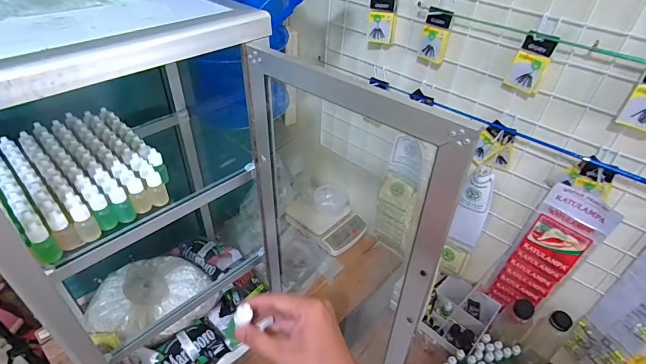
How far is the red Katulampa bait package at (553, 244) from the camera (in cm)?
79.4
